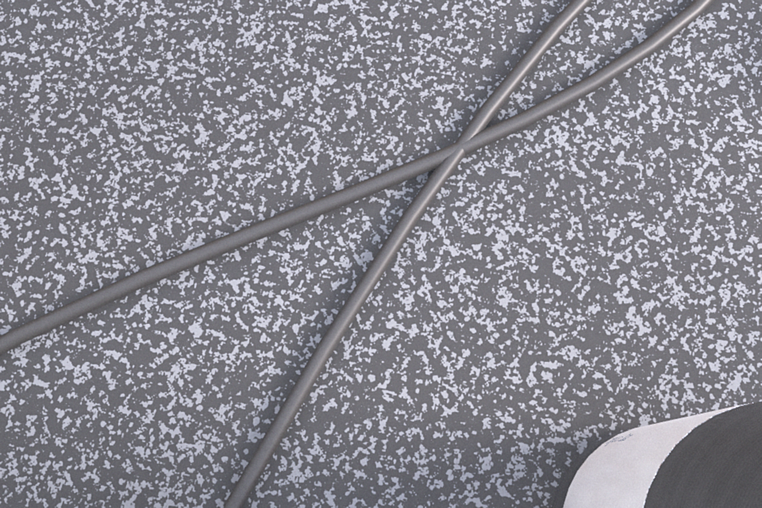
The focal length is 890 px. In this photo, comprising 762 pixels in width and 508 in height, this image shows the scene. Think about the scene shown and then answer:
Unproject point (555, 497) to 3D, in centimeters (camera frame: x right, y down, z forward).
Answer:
(4.3, 6.1, 22.2)

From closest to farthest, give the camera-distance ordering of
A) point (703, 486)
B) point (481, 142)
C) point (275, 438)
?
point (703, 486) < point (275, 438) < point (481, 142)

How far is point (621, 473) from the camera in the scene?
0.170m

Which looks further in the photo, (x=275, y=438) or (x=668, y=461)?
(x=275, y=438)

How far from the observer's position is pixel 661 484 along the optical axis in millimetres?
142

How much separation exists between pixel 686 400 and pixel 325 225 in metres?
0.105

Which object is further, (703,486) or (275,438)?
(275,438)

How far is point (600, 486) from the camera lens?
0.180m

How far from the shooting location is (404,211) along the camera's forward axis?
0.239 metres

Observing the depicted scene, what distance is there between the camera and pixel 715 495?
0.127 meters

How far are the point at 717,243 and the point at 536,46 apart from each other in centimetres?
7.3

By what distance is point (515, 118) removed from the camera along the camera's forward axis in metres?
0.244

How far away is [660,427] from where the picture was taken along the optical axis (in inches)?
6.96

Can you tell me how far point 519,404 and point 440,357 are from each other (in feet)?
0.077

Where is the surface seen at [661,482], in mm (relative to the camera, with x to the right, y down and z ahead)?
(45, 37, 142)

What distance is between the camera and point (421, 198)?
238mm

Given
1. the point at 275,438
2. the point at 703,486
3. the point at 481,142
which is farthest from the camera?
the point at 481,142

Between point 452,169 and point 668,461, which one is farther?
point 452,169

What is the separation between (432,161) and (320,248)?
3.8cm

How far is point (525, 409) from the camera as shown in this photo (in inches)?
9.00

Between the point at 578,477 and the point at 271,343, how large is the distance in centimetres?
8.4

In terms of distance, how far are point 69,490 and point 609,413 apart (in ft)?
0.454

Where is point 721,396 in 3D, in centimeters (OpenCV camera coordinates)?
(8.8, 3.7, 22.9)
